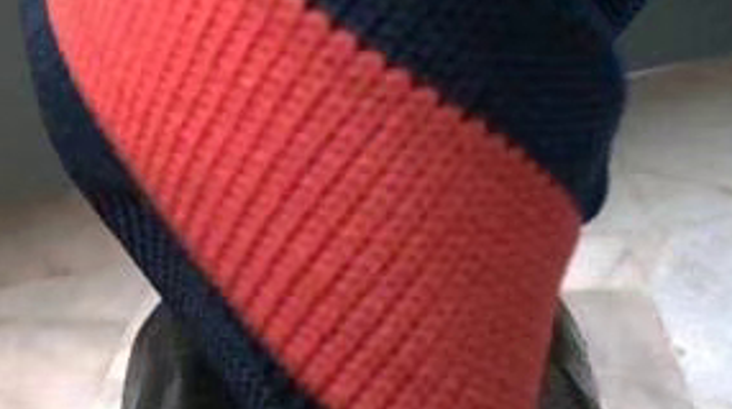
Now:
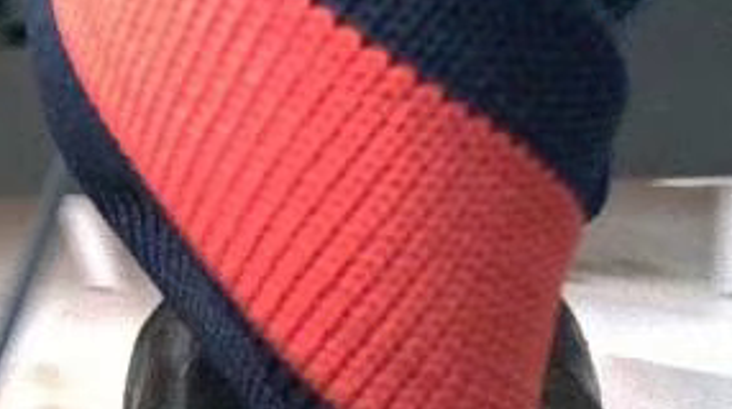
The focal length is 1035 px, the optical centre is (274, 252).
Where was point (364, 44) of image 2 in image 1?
moved
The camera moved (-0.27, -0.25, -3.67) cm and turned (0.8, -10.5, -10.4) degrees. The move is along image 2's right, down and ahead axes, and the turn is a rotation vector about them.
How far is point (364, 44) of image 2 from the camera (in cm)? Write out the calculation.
Same point in image 1: it moved, so can't triangulate
Estimated depth ≈ 5.5 cm
